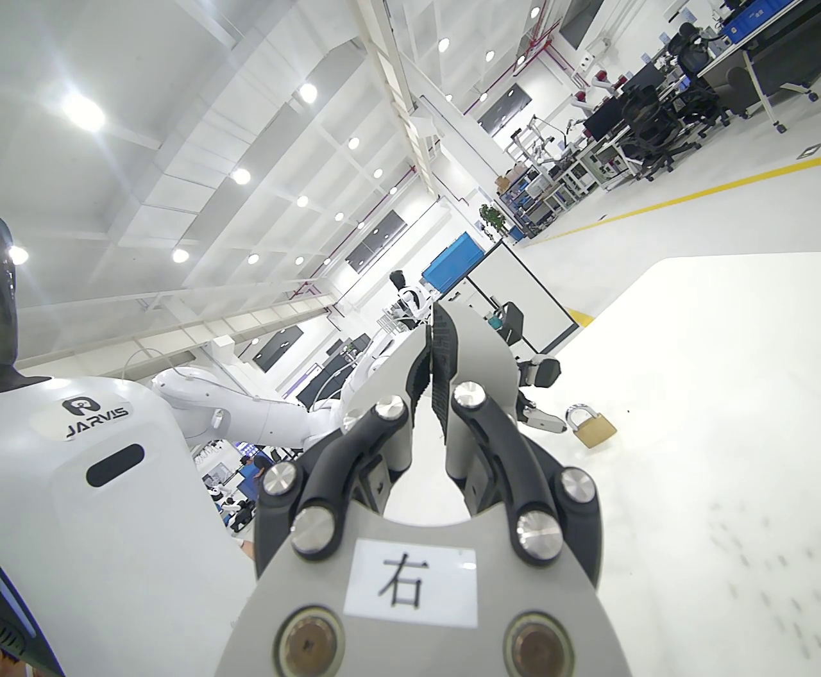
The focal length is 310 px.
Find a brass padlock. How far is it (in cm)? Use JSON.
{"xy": [597, 429], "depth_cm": 39.6}
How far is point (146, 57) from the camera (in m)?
2.151
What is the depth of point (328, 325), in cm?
582.0
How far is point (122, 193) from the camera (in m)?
2.804
